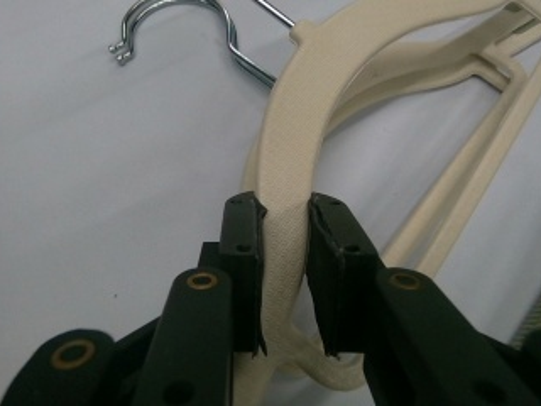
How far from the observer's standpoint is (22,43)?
5.98 inches

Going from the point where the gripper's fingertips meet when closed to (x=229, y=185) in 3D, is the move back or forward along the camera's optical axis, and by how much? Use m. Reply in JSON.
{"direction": "forward", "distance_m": 0.024}

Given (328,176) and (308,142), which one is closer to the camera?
(308,142)

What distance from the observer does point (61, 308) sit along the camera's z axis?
0.116 meters

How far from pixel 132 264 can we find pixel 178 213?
24 millimetres

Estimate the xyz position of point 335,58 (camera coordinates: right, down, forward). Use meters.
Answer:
(0.017, -0.039, 0.099)

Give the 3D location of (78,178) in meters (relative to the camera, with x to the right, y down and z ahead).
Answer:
(-0.072, -0.009, 0.132)

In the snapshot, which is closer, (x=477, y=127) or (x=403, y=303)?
(x=403, y=303)

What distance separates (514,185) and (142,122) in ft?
0.489

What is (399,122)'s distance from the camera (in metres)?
0.155

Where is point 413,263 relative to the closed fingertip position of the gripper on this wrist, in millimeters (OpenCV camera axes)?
(49, 14, 22)

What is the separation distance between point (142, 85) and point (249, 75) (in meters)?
0.045

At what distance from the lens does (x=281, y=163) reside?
9.0 cm

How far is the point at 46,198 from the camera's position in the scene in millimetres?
128

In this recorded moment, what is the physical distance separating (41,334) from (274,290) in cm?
8.3

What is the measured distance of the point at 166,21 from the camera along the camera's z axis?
163 millimetres

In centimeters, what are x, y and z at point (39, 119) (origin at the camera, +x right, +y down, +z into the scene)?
(-9.2, -3.3, 14.0)

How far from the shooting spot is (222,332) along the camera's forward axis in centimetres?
5.5

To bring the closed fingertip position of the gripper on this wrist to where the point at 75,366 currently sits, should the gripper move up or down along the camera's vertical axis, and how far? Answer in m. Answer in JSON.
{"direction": "down", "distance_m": 0.017}

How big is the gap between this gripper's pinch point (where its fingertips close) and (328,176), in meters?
0.040

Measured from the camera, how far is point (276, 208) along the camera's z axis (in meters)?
0.088

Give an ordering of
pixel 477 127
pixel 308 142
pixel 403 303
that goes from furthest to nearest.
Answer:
pixel 477 127 → pixel 308 142 → pixel 403 303

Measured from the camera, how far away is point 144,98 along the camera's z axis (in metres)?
0.148

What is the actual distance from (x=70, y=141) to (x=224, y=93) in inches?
2.52

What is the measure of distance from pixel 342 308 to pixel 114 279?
3.26 inches

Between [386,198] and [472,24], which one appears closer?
[386,198]

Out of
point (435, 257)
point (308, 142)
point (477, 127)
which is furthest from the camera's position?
point (477, 127)
